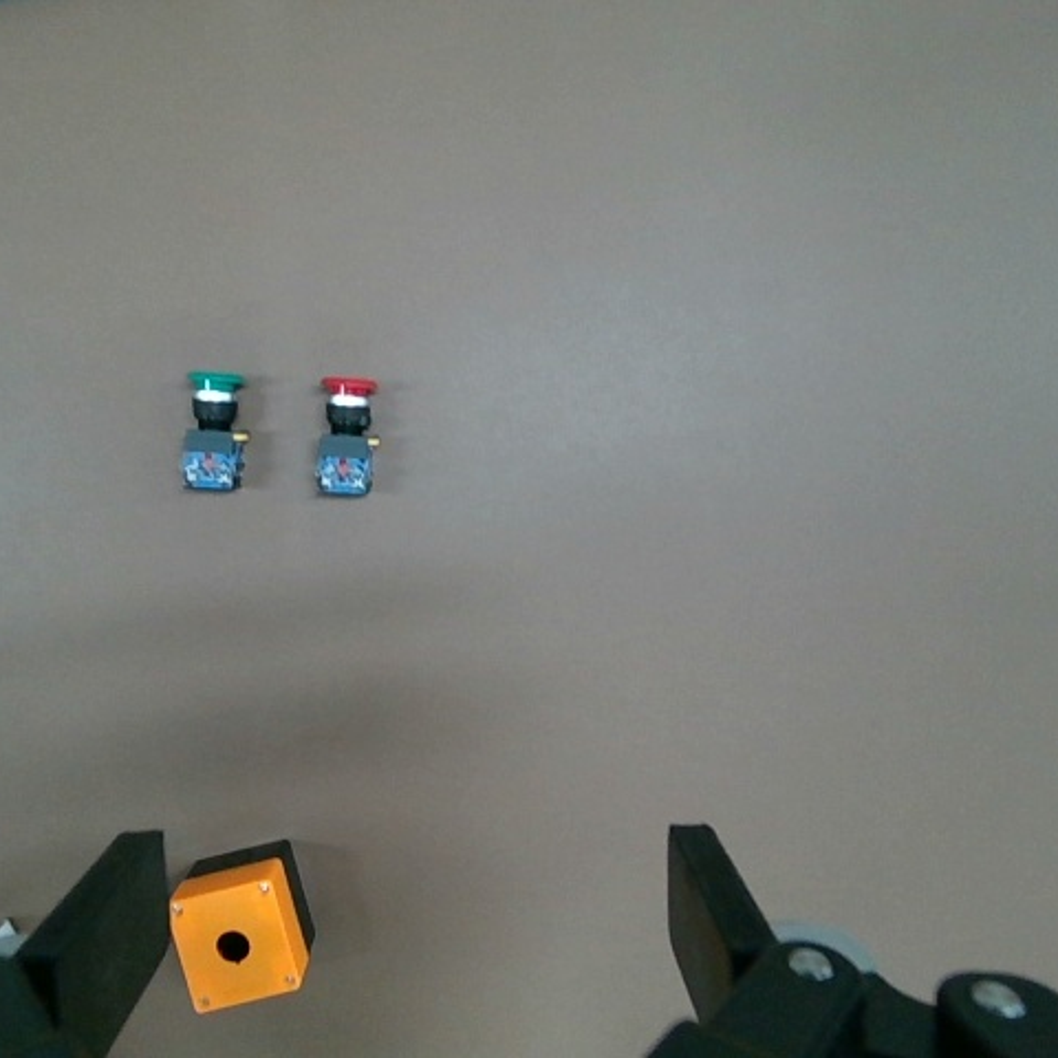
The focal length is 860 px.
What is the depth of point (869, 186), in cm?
58.5
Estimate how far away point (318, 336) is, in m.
0.59
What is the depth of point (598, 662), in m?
0.61
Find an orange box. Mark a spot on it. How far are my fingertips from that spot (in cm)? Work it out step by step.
Where the fingertips would meet: pixel (418, 842), depth ≈ 16.4 cm
Orange box: pixel (241, 924), depth ≈ 55.5 cm
Forward = object depth − fingertip depth = 55.5 − 16.4 = 39.1 cm
Right of the fingertips ≈ -14.2 cm
Down from the fingertips ≈ 19.7 cm
Total distance = √(forward² + right² + down²) = √(39.1² + (-14.2)² + 19.7²) = 46.0 cm
